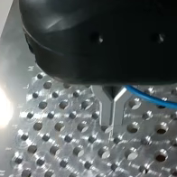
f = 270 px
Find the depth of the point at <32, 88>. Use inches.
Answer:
9.9 in.
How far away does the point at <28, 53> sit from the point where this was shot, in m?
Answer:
0.275 m.
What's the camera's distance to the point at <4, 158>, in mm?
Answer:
223 mm.
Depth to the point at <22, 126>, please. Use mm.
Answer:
234 mm.
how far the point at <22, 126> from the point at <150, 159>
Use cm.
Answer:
11.1 cm.
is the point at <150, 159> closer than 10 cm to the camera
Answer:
No.
